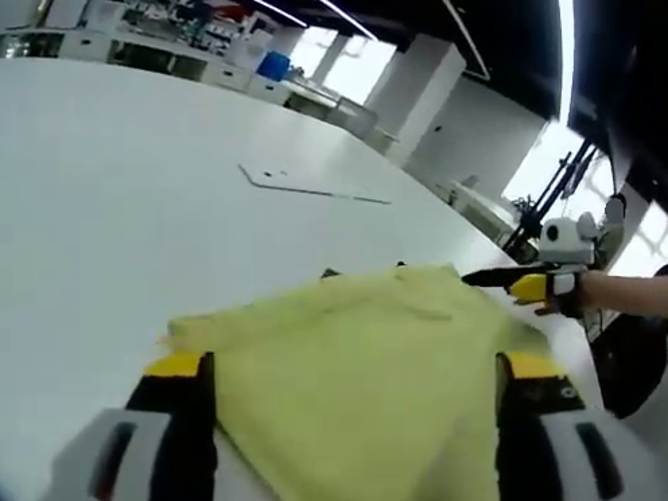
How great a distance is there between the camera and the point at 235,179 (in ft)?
0.96

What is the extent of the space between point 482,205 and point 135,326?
232.9 centimetres

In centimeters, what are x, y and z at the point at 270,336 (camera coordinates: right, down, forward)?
(-3.7, 4.8, 15.4)

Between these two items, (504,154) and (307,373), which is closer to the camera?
(307,373)

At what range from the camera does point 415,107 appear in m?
3.82

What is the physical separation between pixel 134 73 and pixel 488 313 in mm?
871

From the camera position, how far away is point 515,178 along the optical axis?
13.124ft

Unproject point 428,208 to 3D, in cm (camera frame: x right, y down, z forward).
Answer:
(23.2, -10.3, 66.4)

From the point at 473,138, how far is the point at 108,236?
17.574 feet

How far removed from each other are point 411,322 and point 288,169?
27.8 centimetres

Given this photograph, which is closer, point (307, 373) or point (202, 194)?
point (307, 373)

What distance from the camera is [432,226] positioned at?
53.4 cm

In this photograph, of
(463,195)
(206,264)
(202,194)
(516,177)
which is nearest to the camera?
(206,264)

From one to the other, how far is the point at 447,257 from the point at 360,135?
2.44 metres

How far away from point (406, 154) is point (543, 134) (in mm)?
2551

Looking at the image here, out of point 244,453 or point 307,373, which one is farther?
point 307,373

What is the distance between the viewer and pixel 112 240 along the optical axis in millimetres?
142

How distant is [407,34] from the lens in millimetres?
4036

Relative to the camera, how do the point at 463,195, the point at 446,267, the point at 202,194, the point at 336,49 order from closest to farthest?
1. the point at 202,194
2. the point at 446,267
3. the point at 463,195
4. the point at 336,49

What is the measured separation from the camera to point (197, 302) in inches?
5.87

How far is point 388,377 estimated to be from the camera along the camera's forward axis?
0.549 ft

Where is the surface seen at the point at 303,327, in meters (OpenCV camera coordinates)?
(-0.019, 0.048, 0.170)

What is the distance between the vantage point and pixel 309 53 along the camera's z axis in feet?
18.68
